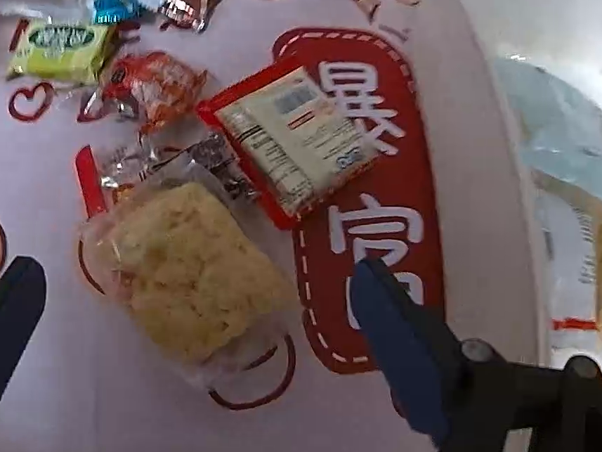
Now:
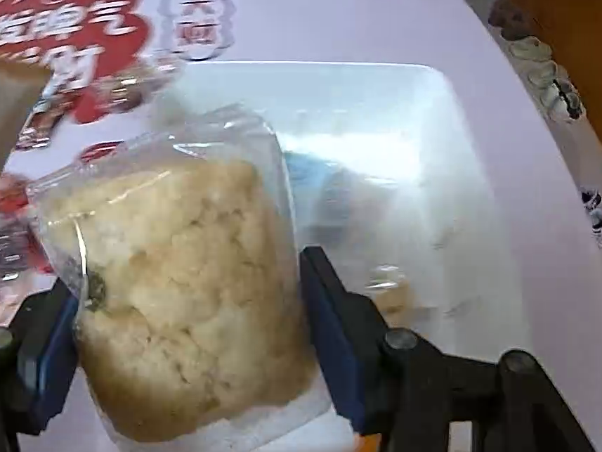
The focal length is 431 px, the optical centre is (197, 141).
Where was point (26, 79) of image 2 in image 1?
moved
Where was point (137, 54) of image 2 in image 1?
out of view
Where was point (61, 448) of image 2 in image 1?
out of view
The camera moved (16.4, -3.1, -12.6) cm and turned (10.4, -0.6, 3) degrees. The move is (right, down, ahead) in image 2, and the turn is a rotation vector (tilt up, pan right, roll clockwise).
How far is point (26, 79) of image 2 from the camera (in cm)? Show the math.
Match in image 1: it moved, so can't triangulate
Estimated depth ≈ 14.3 cm
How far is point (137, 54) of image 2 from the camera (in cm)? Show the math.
Match in image 1: out of view, so can't triangulate
Estimated depth ≈ 49.1 cm
